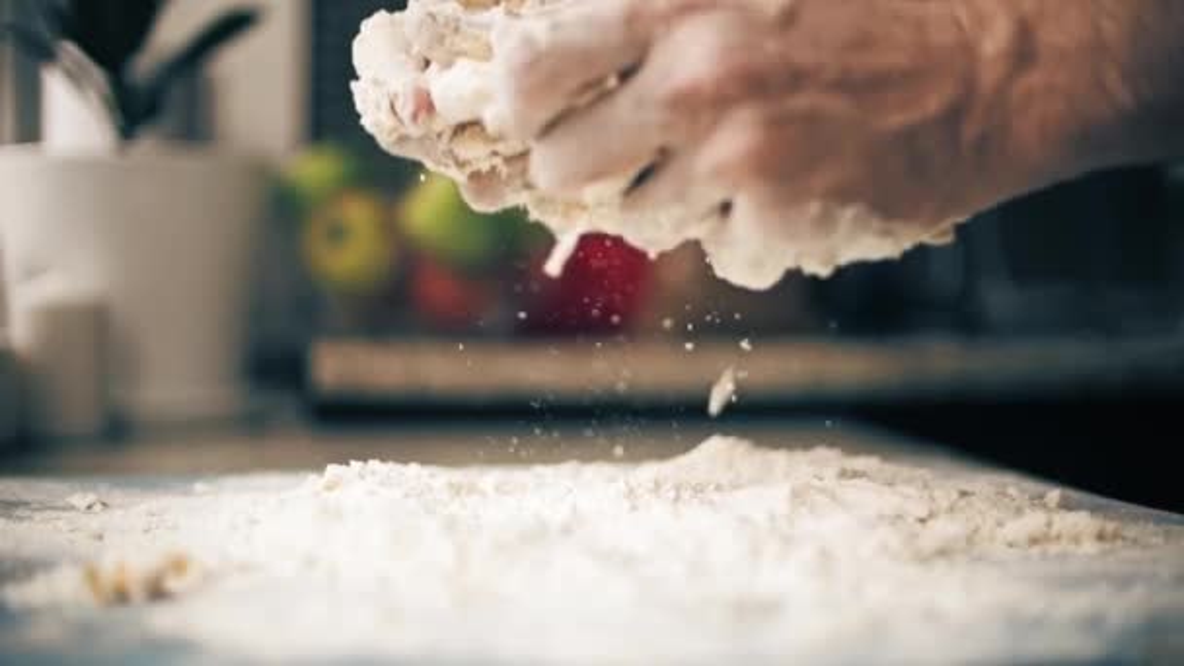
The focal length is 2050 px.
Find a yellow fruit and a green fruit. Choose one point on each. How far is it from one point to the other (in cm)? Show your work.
Yellow fruit: pixel (351, 244), depth ~ 128.2 cm
Green fruit: pixel (454, 226), depth ~ 125.2 cm
Offset across the image ~ 6.7 cm
Depth offset = 128.2 - 125.2 = 3.0 cm
Straight-line distance = sqrt(offset across the image**2 + depth offset**2) = sqrt(6.7**2 + 3.0**2) = 7.3 cm
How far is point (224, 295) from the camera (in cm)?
125.6
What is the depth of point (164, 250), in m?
1.227
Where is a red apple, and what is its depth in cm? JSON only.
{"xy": [589, 291], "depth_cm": 121.0}
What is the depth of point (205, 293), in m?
1.245
